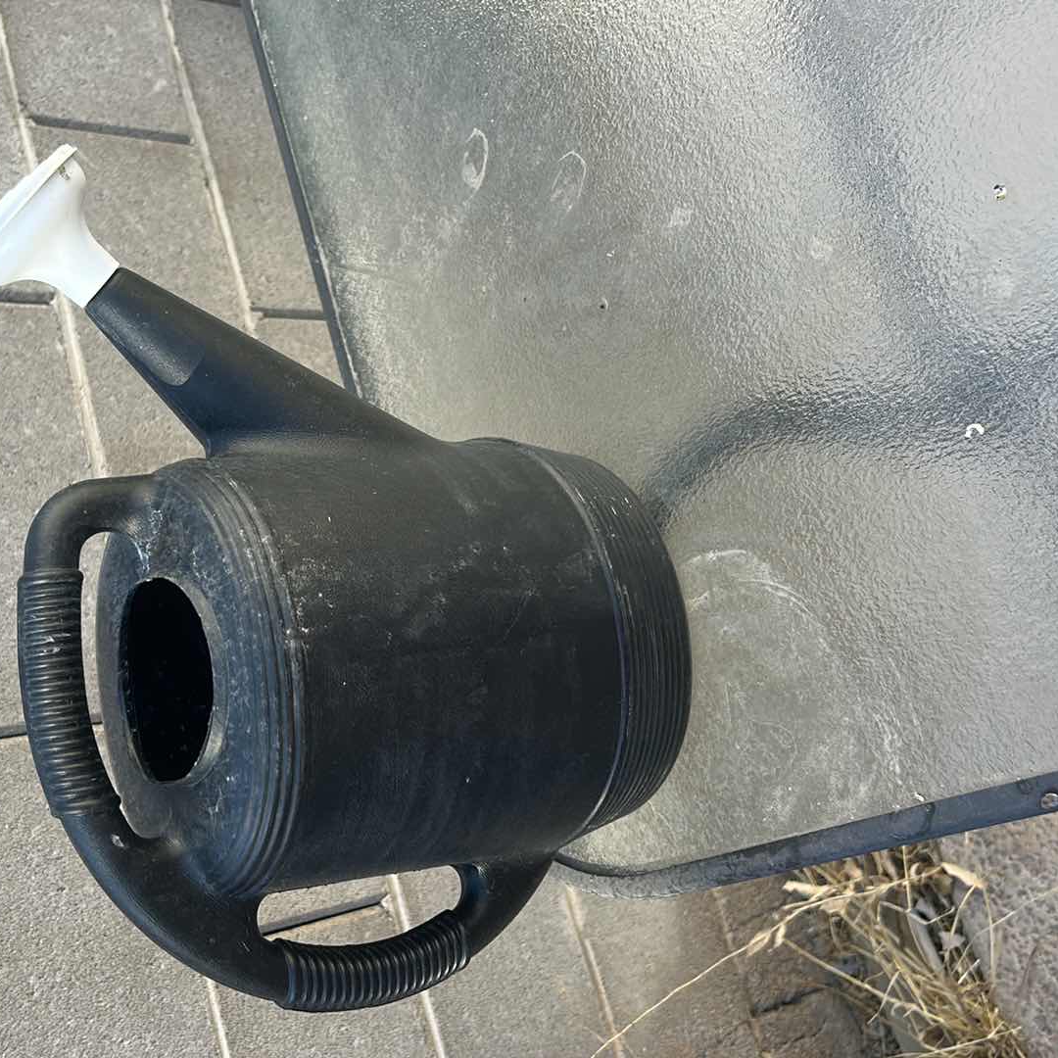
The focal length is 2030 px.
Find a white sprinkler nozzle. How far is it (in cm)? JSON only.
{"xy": [42, 234], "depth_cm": 97.4}
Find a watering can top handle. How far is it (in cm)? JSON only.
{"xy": [159, 861], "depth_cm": 91.9}
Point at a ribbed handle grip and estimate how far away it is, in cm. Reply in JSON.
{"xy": [59, 694], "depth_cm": 93.4}
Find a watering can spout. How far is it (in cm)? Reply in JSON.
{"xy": [163, 326], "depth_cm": 99.0}
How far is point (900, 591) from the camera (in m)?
0.949
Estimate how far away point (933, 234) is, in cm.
93.2
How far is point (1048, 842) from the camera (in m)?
1.396
